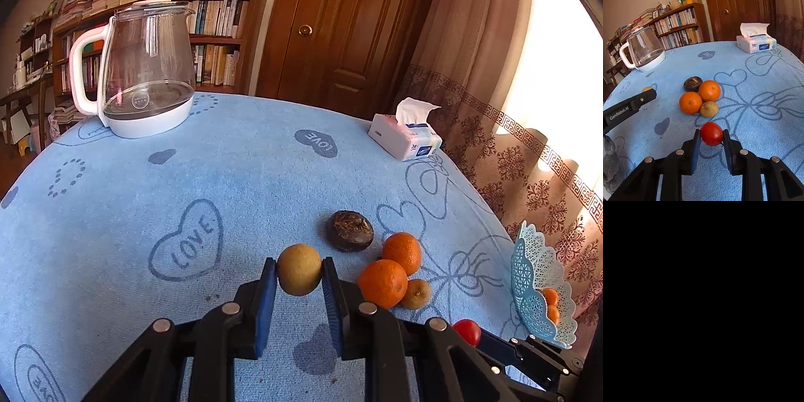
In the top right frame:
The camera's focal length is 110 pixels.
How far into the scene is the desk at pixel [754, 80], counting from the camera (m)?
0.211
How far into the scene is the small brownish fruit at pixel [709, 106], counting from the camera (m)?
0.158
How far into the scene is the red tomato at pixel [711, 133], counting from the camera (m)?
0.108
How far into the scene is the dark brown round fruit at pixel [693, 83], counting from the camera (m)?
0.207
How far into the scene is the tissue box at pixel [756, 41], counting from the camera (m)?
0.267
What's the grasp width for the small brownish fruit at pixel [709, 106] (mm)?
29
